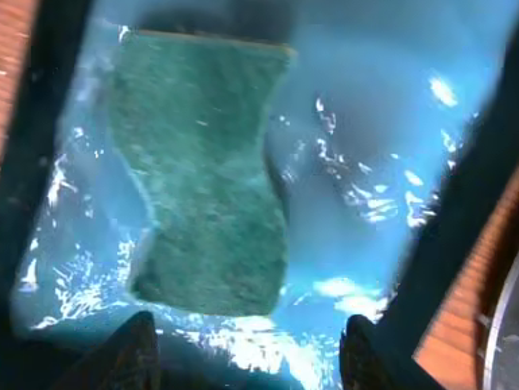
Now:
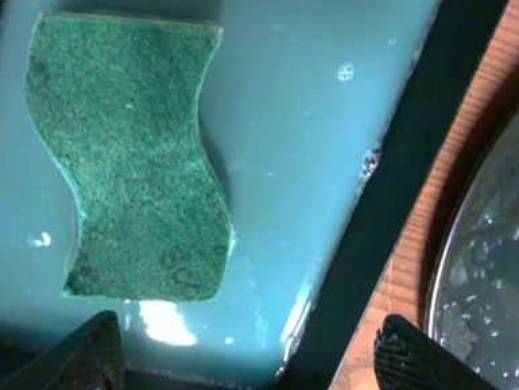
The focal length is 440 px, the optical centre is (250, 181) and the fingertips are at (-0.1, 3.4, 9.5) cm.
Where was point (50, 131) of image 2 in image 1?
[127, 144]
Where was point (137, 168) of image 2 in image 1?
[205, 183]
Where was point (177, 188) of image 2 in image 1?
[240, 203]
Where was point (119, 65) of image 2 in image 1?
[195, 83]
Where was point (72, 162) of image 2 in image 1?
[146, 174]
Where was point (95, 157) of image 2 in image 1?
[167, 170]
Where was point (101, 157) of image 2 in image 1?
[173, 170]
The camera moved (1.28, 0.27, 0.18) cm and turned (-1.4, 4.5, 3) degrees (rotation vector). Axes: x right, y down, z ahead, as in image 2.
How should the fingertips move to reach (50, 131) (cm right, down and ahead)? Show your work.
In image 1: (127, 144)
Lens distortion: small
With the camera's turn undone = (127, 144) rotated by (1.4, -4.5, -3) degrees = (86, 140)
Disparity in x = 86 - 50 = 36 px
Pixels from centre = 86 - 250 = -164 px
Depth = (focal length * move right - pixels from centre * move ahead) / disparity = (440 * 1.28 - (-164) * 0.18) / 36 = (563.2 - (-29.52)) / 36 = 592.72 / 36 = 16.5 cm
Right of the camera = (x - centre x) * depth / focal length = (50 - 250) * 16.5 / 440 = -7.5 cm
Down from the camera = (y - centre y) * depth / focal length = (131 - 181) * 16.5 / 440 = -1.9 cm
From the fingertips = (right, down, depth) - fingertips = (-7.5, -1.9, 16.5) - (-0.1, 3.4, 9.5) = (-7.4, -5.3, 7.0) cm
Would closing now pinch that exact spot? no
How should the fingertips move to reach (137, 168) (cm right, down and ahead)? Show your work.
In image 1: (205, 183)
Lens distortion: small
With the camera's turn undone = (205, 183) rotated by (1.4, -4.5, -3) degrees = (170, 176)
Disparity in x = 170 - 137 = 33 px
Pixels from centre = 170 - 250 = -80 px
Depth = (focal length * move right - pixels from centre * move ahead) / disparity = (440 * 1.28 - (-80) * 0.18) / 33 = (563.2 - (-14.4)) / 33 = 577.6 / 33 = 17.5 cm
Right of the camera = (x - centre x) * depth / focal length = (137 - 250) * 17.5 / 440 = -4.5 cm
Down from the camera = (y - centre y) * depth / focal length = (168 - 181) * 17.5 / 440 = -0.5 cm
From the fingertips = (right, down, depth) - fingertips = (-4.5, -0.5, 17.5) - (-0.1, 3.4, 9.5) = (-4.4, -3.9, 8.0) cm
Would closing now pinch that exact spot? no
